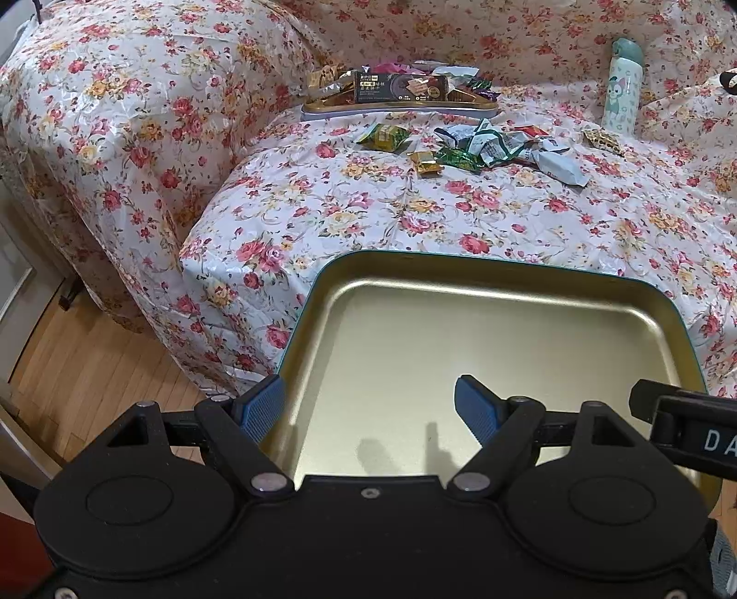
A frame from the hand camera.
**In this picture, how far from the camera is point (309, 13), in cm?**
Roughly 47 centimeters

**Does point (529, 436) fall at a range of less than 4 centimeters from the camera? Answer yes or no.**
No

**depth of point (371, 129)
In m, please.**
Roughly 0.41 meters

